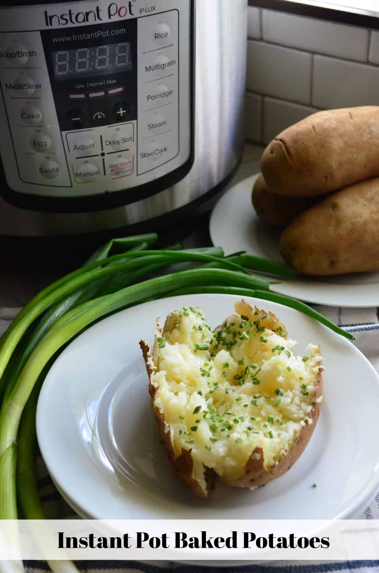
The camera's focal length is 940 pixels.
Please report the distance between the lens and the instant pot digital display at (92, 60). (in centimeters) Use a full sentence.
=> From the viewpoint of this photo, the instant pot digital display at (92, 60) is 68.6 centimeters away.
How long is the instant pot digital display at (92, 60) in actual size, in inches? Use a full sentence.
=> The physical length of the instant pot digital display at (92, 60) comes to roughly 2.2 inches.
